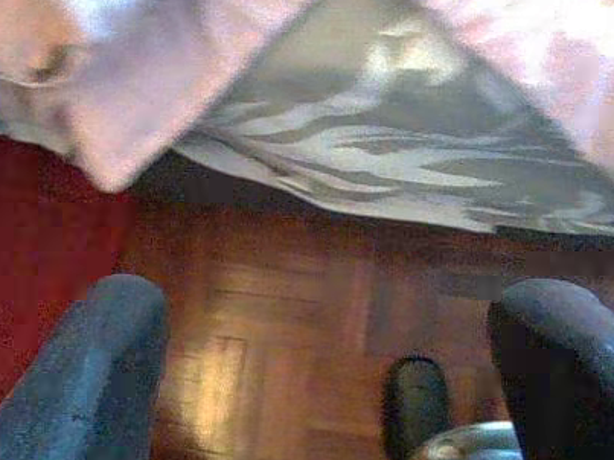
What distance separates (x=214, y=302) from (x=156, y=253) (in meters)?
0.083

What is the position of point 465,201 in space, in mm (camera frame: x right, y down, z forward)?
(115, -20, 455)

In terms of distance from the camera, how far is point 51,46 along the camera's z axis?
22.8cm

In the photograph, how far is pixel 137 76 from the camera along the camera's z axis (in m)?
0.257

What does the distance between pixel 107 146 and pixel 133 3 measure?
8.5cm

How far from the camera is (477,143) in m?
0.354

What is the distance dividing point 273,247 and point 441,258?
0.588 ft

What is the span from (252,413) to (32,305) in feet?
0.849

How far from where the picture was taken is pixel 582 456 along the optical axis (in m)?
0.074

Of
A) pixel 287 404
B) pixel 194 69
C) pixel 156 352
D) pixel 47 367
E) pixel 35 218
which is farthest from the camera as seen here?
pixel 287 404

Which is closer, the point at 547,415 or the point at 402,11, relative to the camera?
the point at 547,415

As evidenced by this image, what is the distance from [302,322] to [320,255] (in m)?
0.075

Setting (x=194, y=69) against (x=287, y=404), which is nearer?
(x=194, y=69)

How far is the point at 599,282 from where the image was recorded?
0.662 meters

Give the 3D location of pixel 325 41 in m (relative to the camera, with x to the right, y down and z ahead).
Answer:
(0.008, -0.084, 0.284)

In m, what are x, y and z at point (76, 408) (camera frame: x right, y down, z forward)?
(-0.024, 0.019, 0.062)

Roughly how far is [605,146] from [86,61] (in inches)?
9.05

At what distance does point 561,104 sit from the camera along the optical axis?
0.283 m

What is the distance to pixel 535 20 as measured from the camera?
260 mm

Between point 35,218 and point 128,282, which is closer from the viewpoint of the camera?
point 128,282

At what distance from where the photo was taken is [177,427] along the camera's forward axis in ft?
2.124

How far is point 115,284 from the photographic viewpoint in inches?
3.64

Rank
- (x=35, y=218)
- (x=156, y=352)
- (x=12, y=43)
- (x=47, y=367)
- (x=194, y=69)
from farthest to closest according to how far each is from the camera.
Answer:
1. (x=35, y=218)
2. (x=194, y=69)
3. (x=12, y=43)
4. (x=156, y=352)
5. (x=47, y=367)
